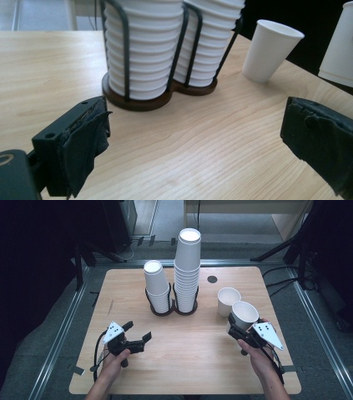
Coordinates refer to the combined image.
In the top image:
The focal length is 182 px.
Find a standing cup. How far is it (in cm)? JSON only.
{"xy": [268, 50], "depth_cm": 34.3}
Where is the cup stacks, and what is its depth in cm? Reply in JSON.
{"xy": [166, 46], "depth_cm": 21.1}
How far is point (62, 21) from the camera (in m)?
2.02
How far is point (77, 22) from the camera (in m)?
1.46
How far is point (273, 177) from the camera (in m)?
0.21
